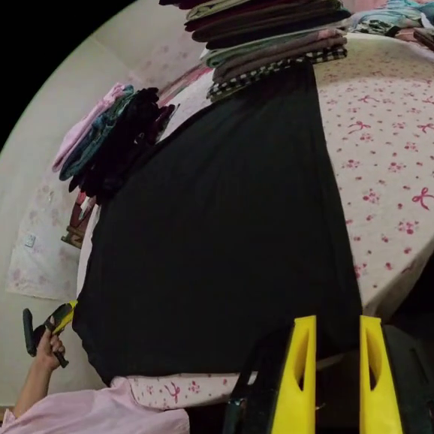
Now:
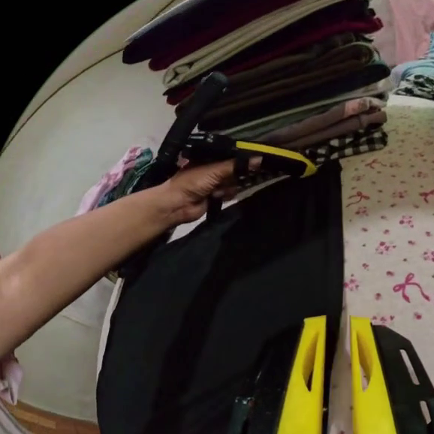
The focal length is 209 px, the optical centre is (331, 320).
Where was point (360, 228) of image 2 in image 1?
[334, 85]
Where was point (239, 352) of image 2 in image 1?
[255, 144]
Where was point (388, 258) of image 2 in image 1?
[353, 92]
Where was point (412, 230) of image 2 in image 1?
[366, 83]
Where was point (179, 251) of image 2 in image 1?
[175, 138]
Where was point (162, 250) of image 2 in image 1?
[152, 150]
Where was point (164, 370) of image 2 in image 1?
[173, 197]
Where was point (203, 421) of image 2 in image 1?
[221, 195]
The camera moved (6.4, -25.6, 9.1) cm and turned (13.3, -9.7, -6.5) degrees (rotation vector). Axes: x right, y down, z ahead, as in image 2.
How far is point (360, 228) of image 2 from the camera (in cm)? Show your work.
In image 1: (334, 85)
Lens distortion: too large to triangulate
Depth by eye: about 23.4 cm
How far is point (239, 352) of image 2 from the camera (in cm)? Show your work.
In image 1: (255, 144)
Lens distortion: too large to triangulate
Depth by eye: about 22.8 cm
